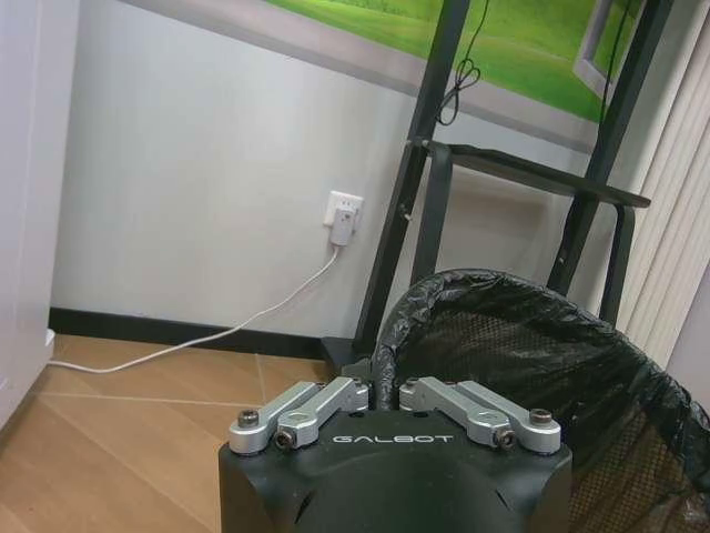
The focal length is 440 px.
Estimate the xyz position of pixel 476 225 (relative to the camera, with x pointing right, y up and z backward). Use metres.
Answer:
(0.319, 0.123, -1.163)

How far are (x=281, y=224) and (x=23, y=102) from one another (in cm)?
58.1

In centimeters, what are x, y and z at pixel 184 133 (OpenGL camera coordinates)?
(-36.0, 28.8, -90.0)

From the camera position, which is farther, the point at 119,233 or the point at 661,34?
the point at 661,34

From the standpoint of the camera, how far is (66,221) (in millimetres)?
882

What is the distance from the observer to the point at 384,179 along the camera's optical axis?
1055mm

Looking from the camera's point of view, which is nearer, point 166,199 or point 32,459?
point 32,459

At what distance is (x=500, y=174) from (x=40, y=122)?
866 mm

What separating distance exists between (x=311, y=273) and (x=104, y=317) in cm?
46.9

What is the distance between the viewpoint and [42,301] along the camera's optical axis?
65.3 centimetres

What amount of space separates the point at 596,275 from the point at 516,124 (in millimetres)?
458

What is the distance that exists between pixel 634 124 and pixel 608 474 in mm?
1163

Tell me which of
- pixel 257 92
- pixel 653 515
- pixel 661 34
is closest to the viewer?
pixel 653 515

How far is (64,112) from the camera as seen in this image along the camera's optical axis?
615 mm

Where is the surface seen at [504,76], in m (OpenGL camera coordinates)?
(0.363, 0.484, -1.066)

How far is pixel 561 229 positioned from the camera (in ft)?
4.107

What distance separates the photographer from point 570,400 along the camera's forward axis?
286mm

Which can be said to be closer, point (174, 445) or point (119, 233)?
point (174, 445)

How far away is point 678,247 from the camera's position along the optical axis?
1.194 meters

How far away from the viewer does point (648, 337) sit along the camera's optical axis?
1256 mm

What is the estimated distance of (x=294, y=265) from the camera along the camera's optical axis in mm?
1050

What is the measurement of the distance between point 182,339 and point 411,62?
83.0 centimetres

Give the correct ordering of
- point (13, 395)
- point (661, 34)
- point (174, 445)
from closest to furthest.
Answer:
1. point (13, 395)
2. point (174, 445)
3. point (661, 34)
